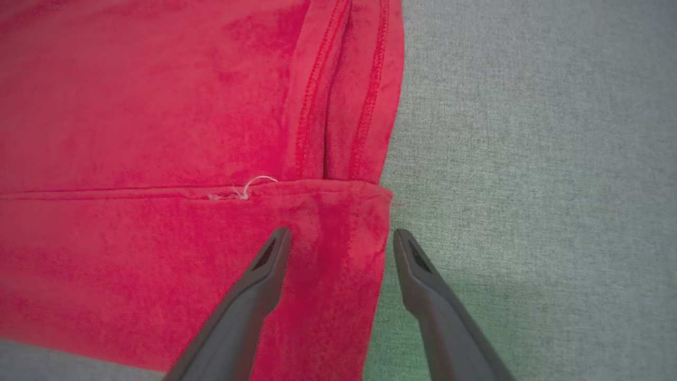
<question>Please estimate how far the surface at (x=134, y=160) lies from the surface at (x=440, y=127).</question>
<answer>around 0.159 m</answer>
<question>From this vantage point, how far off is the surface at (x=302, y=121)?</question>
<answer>around 0.121 m</answer>
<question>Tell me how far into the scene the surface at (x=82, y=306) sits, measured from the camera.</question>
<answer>around 0.115 m</answer>
